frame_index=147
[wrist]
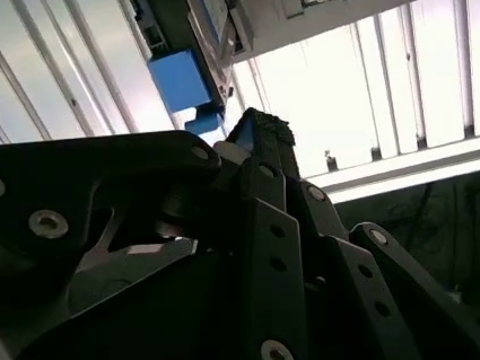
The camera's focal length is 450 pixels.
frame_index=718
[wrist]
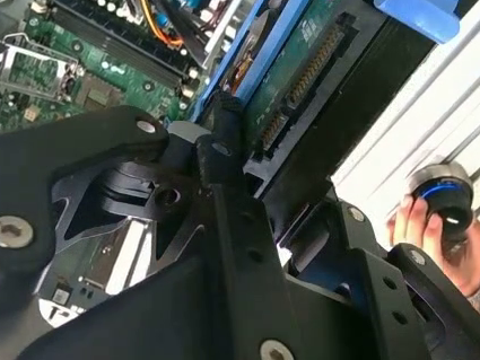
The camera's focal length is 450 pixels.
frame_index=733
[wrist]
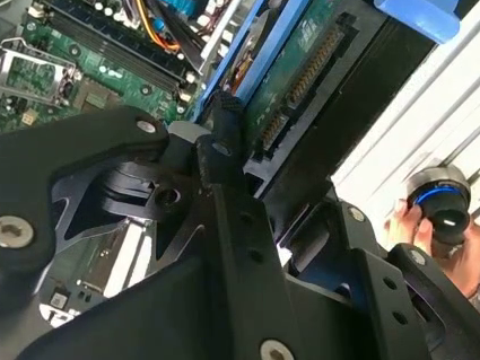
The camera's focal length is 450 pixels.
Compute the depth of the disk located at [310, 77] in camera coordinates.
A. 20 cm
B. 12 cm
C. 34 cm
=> B
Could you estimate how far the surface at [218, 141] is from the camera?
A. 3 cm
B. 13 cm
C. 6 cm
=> B
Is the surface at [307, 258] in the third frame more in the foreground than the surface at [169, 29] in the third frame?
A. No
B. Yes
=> B
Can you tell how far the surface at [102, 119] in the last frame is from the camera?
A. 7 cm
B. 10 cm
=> B
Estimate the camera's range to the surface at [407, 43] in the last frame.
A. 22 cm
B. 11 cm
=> B
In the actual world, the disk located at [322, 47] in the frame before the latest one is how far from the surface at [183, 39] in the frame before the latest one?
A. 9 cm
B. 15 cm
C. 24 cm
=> C
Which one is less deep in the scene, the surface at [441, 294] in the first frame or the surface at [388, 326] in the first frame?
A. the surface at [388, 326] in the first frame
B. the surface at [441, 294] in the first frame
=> A
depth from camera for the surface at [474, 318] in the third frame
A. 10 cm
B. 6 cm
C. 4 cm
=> A
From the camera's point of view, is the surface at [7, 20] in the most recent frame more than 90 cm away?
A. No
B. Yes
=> A
